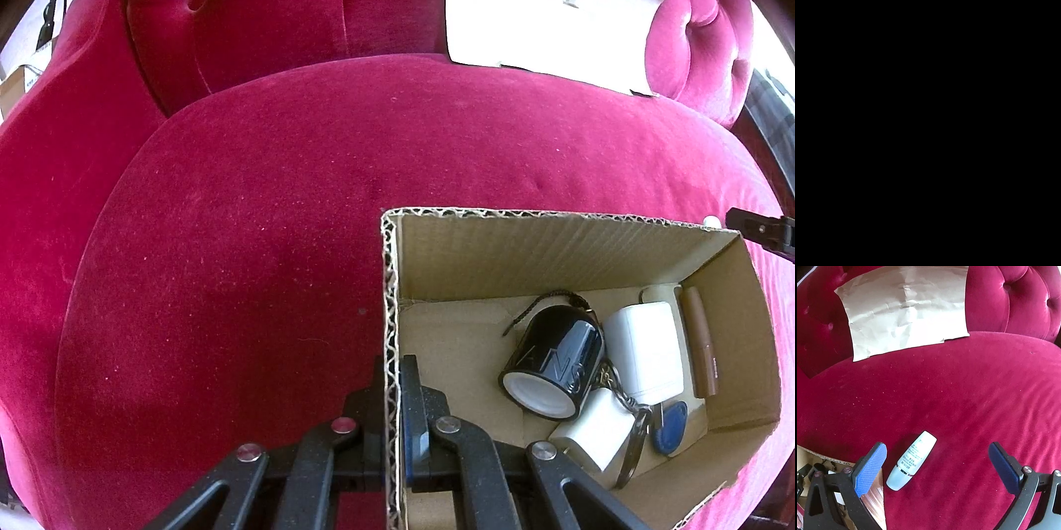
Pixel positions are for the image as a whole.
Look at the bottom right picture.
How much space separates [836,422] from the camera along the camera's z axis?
20.2 cm

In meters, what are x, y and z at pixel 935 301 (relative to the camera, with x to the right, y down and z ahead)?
(0.011, -0.235, 0.237)

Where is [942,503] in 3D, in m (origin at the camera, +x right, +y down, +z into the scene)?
(0.014, 0.132, 0.115)

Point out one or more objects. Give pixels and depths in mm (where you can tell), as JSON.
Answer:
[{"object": "pale blue-white tube", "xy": [913, 461], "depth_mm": 134}, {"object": "box", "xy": [801, 454]}]

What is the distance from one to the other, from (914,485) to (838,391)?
26.6 centimetres

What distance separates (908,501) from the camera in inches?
4.78

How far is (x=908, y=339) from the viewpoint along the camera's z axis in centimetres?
27.5

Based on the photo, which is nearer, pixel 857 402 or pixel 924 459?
pixel 924 459

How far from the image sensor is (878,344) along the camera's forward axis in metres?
0.29

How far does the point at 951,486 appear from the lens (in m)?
0.13

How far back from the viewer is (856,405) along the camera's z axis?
0.21 m

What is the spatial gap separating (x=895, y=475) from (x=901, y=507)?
5.4 cm

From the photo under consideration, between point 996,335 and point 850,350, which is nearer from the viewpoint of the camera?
point 996,335

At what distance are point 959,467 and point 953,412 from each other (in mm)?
77

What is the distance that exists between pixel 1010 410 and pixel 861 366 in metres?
0.33

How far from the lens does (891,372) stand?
0.24 metres

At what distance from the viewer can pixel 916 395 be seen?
0.660ft

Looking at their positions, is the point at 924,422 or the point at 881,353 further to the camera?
the point at 881,353
